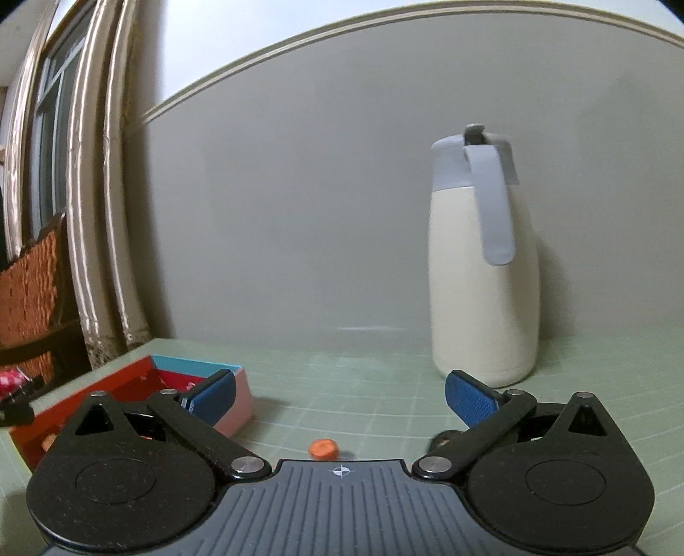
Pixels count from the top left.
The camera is 0.187 metres above the table.
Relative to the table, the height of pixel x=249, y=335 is 0.000 metres.
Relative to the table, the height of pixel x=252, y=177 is 0.290 metres.
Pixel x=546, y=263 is 0.105 metres above the table.
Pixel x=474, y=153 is 0.235 metres above the table.
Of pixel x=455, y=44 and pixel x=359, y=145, pixel x=455, y=44 is higher.
